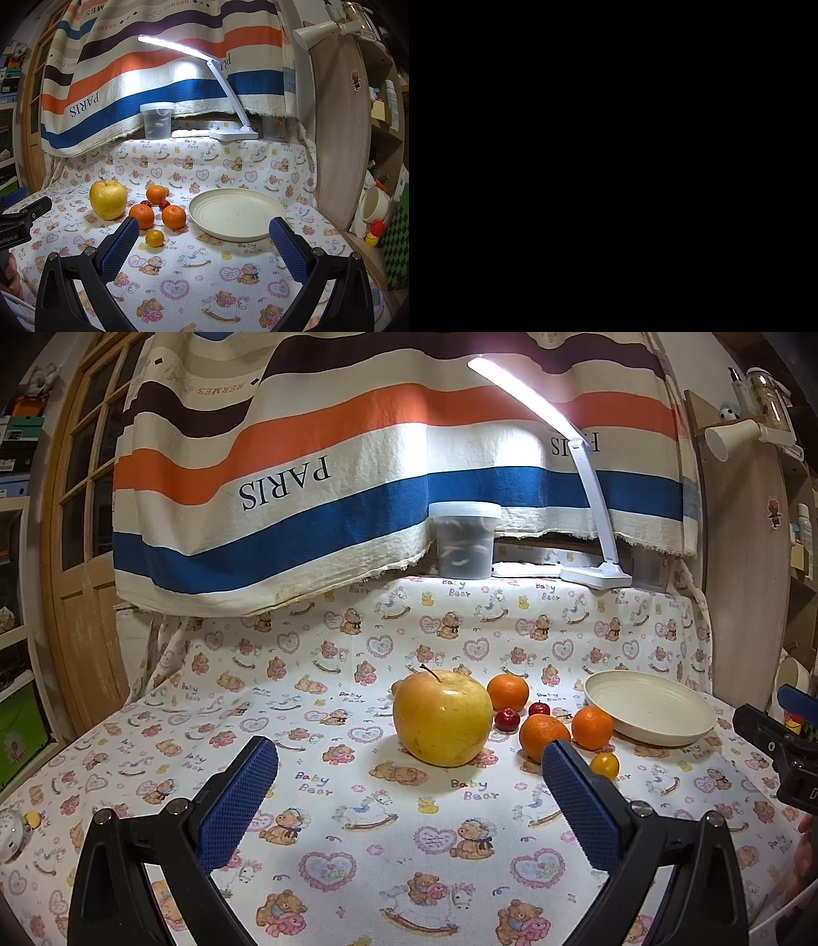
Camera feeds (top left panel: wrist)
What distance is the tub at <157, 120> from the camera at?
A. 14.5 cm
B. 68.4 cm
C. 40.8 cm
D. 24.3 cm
C.
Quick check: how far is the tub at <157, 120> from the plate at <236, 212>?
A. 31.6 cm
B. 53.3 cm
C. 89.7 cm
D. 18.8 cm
A.
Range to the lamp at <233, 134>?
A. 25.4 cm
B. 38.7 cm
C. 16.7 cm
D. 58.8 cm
B.
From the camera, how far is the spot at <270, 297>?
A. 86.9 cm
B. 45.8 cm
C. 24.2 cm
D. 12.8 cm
D.
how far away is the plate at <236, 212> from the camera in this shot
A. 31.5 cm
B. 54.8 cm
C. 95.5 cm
A.
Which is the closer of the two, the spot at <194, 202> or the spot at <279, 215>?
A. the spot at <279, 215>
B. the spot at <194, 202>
A.
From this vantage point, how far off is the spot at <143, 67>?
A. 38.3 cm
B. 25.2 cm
A.
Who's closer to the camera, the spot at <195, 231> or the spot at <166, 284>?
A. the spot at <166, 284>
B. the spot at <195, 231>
A.
